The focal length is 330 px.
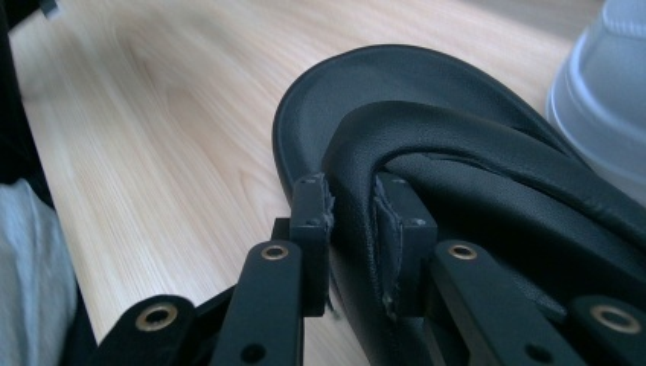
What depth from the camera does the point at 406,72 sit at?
0.536 ft

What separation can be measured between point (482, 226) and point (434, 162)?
0.027 metres

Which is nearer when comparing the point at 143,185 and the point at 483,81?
the point at 483,81

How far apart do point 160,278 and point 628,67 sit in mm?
241

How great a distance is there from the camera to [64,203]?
0.843 feet

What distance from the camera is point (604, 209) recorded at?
0.305ft

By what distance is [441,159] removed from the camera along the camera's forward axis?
0.100 metres

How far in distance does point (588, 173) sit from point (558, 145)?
0.150 feet

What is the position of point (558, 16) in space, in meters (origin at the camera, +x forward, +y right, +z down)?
(0.201, 0.144, -0.102)

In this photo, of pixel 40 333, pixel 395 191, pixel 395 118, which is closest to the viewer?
pixel 395 191

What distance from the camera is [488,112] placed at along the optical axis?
0.144 m

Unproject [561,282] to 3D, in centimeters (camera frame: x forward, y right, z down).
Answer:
(10.0, 7.3, 3.1)

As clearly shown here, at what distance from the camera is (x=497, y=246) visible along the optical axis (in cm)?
10.9

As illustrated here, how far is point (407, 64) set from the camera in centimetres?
16.3

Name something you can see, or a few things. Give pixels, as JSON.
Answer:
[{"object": "black sandal", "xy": [425, 98]}]

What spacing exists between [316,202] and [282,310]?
0.034 m

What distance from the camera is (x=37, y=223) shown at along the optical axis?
24.3 cm

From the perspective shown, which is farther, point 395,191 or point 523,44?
point 523,44
